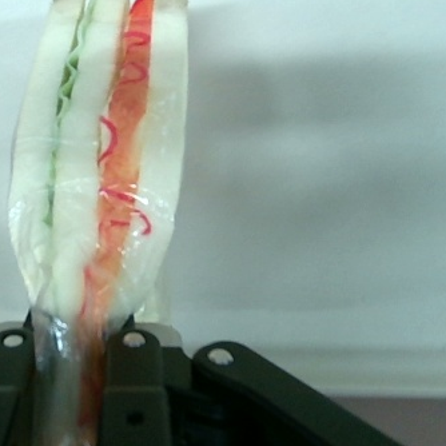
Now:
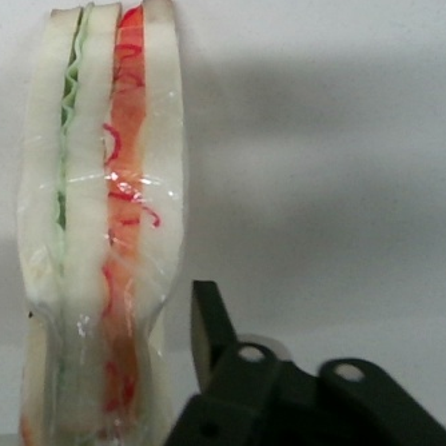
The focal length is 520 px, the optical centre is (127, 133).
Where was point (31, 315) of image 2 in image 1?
moved
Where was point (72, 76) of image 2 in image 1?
moved
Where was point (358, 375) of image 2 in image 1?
on the gripper
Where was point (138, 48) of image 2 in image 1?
moved
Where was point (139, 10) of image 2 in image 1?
moved
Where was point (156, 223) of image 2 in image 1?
moved
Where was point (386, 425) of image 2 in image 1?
on the gripper
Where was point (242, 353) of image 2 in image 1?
on the gripper
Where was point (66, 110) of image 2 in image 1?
moved
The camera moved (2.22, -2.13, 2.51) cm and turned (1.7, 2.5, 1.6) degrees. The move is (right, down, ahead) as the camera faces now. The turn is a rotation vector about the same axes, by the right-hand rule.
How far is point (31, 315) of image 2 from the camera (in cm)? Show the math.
Match in image 1: it moved, so can't triangulate
Depth by eye ≈ 14.1 cm
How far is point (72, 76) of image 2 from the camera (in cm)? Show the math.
Match in image 1: it moved, so can't triangulate
Depth by eye ≈ 17.2 cm
